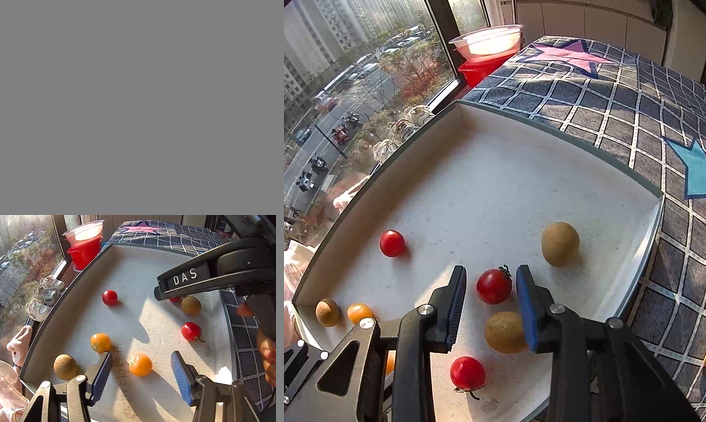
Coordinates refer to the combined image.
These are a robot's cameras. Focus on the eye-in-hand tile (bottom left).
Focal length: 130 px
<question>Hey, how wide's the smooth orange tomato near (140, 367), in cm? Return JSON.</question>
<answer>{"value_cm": 2.1}</answer>
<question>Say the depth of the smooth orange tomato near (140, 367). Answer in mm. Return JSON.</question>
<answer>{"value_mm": 108}</answer>
